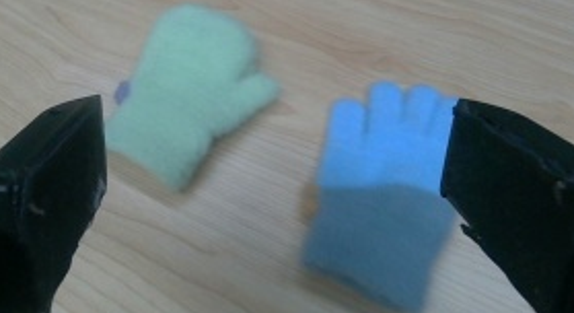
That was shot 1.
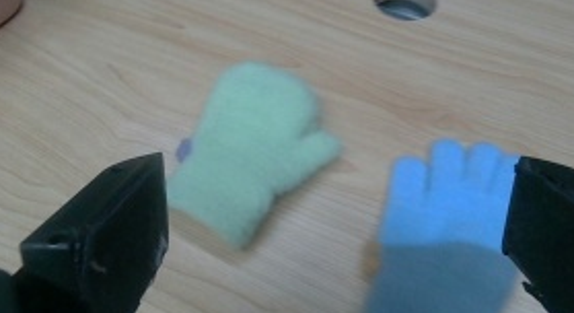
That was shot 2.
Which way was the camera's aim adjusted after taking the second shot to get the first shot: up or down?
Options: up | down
down
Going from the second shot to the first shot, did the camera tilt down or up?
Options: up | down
down
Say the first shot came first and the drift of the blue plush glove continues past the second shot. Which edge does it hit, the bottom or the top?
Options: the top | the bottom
the bottom
